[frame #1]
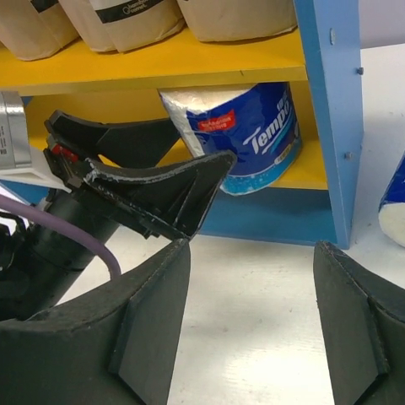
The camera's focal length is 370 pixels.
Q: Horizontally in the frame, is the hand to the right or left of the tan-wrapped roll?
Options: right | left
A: right
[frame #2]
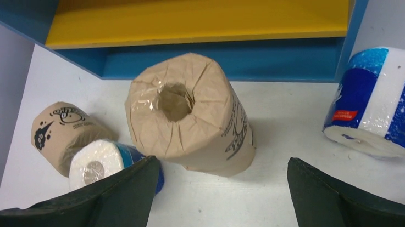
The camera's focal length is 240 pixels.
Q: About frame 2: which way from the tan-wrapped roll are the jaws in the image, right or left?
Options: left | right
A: right
